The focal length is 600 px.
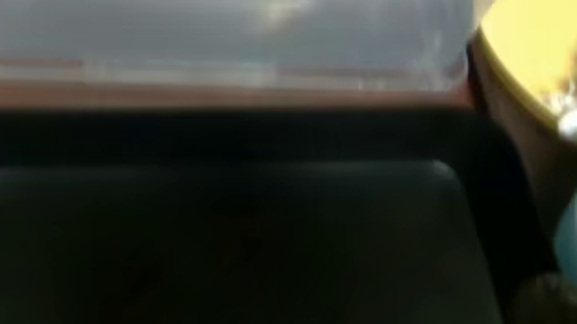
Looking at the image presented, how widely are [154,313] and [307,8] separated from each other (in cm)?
15.7

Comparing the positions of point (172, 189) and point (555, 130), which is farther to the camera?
point (555, 130)

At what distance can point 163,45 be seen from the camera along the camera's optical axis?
1.006ft

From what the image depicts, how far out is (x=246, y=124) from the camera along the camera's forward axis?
28.2 centimetres

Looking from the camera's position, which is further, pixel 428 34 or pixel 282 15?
pixel 428 34

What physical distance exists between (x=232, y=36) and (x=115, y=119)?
0.077 metres

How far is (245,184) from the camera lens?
29.7cm

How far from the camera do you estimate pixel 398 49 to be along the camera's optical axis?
0.324 meters

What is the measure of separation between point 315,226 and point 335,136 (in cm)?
4.5

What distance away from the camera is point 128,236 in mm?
275

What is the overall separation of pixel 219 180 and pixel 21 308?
104mm

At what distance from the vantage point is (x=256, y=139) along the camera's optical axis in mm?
290

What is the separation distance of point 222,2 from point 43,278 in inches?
5.82

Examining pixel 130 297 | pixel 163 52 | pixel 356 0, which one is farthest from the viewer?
pixel 163 52

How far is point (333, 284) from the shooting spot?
0.922ft

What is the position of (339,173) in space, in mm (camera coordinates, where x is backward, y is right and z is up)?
(-308, 25, -5)

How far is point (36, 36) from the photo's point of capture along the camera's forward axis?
29.4 cm

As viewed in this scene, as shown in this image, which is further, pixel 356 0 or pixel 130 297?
pixel 356 0

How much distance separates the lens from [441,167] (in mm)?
320

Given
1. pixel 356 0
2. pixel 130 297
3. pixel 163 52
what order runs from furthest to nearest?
pixel 163 52, pixel 356 0, pixel 130 297

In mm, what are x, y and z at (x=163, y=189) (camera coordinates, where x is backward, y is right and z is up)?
(-289, -60, -13)

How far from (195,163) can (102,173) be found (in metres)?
0.045

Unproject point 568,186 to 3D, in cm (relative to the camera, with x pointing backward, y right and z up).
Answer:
(-32.6, 14.5, -1.2)
